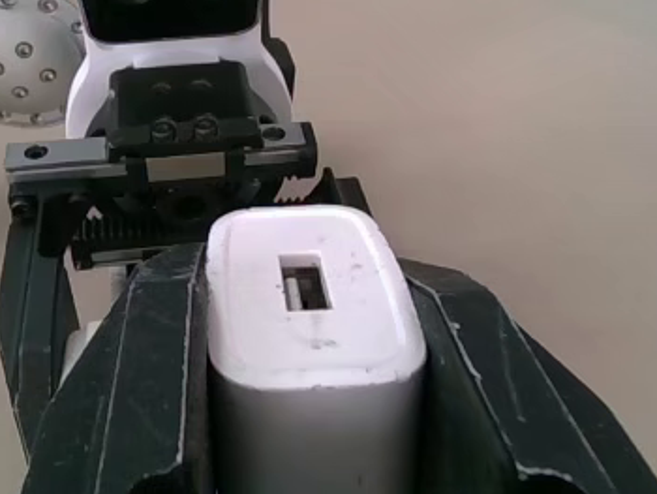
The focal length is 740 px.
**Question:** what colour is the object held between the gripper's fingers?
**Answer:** white

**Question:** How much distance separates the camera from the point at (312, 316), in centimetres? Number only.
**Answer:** 7.8

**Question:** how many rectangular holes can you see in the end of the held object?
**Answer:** there's one rectangular hole.

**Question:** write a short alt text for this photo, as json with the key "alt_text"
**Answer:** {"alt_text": "a robot gripper holding a rounded block with a small rectangular opening in its end"}

